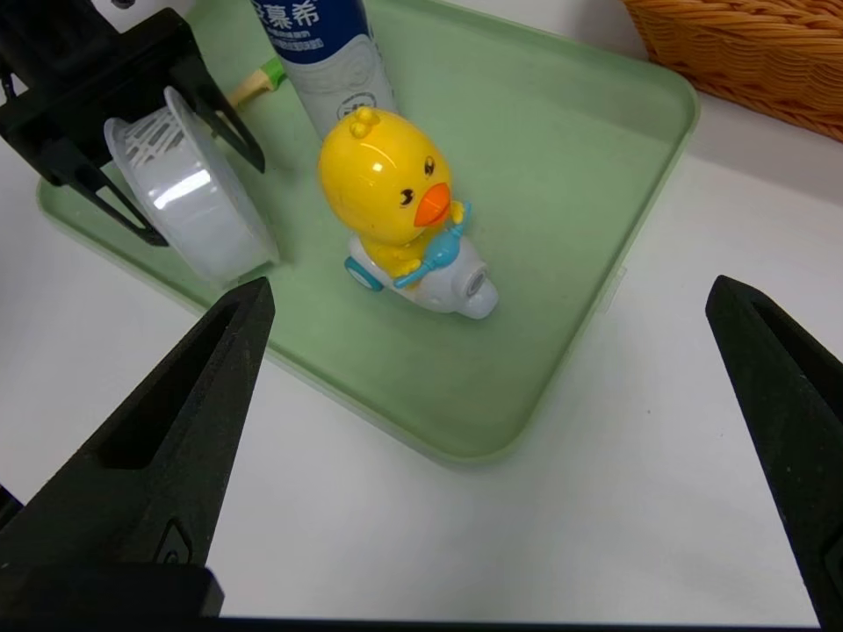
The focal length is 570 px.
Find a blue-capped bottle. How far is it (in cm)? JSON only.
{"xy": [319, 32], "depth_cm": 25.4}
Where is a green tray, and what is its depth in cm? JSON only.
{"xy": [558, 119], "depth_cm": 35.5}
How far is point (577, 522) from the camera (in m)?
0.268
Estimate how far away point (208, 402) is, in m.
0.086
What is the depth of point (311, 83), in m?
0.278
